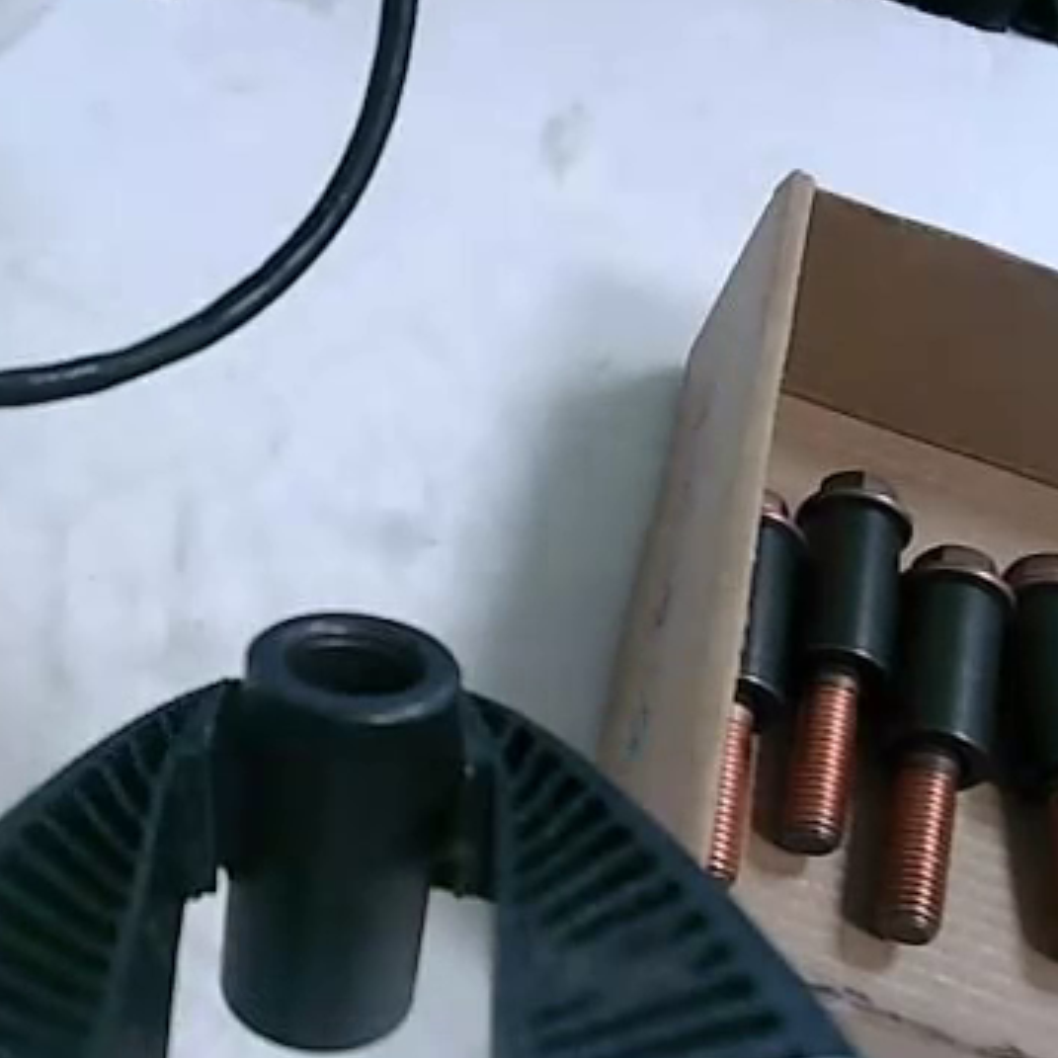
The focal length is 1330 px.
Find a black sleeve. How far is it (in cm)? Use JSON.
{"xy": [336, 852], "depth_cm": 12.2}
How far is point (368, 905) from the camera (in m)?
0.125
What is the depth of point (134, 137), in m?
0.301
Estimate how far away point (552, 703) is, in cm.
22.7
